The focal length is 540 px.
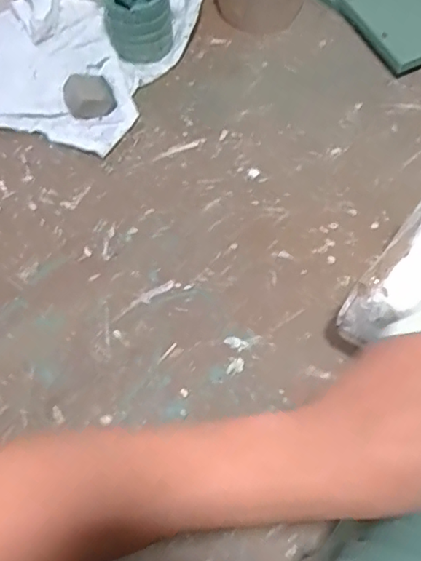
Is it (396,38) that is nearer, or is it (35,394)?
(35,394)

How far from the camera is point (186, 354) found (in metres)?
0.436

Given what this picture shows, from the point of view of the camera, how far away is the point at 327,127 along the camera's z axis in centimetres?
53.8

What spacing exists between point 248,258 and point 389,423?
26.8 centimetres

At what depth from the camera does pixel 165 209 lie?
0.500 m

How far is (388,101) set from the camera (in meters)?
0.550

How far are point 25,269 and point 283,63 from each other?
34.2cm

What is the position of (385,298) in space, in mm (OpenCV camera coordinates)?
(114, 12, 349)

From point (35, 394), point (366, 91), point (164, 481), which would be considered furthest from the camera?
point (366, 91)

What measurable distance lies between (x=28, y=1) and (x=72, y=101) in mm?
143

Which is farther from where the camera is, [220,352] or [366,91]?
[366,91]

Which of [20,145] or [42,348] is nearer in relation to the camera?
[42,348]

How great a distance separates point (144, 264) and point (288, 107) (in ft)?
0.736

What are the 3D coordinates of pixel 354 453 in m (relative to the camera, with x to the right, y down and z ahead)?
(0.060, 0.072, 0.222)

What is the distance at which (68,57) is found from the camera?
570mm

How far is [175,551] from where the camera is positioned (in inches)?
14.70

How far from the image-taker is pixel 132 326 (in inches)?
17.71

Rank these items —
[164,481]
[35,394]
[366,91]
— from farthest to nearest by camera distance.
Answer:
[366,91] > [35,394] > [164,481]

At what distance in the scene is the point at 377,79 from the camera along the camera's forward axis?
56.1 cm

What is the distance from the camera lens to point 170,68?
1.866 ft

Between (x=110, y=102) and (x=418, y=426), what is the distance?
0.437 m

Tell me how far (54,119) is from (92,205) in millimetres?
107

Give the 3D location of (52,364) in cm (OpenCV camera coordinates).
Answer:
(-12.8, 6.8, 43.6)
